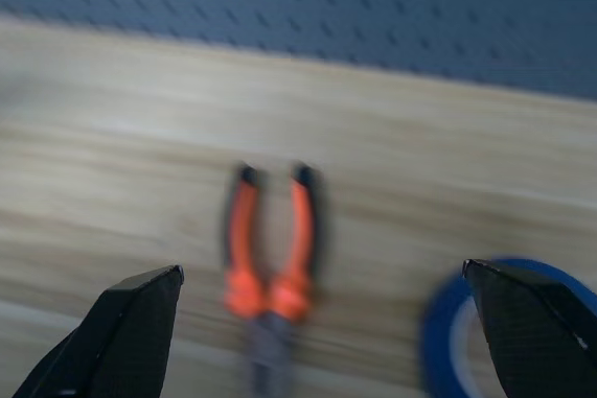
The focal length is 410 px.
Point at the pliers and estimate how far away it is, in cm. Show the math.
Pixel: (271, 309)
Edge pixels: (226, 294), (310, 294)
Apparent size = 310 − 226 = 84 px
Physical size ≈ 4.4 cm
Depth = focal length × physical size ÷ apparent size = 410 × 4.4 ÷ 84 = 21.5 cm
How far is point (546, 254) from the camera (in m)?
0.247
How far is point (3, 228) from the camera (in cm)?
25.2
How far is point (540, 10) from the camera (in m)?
0.262
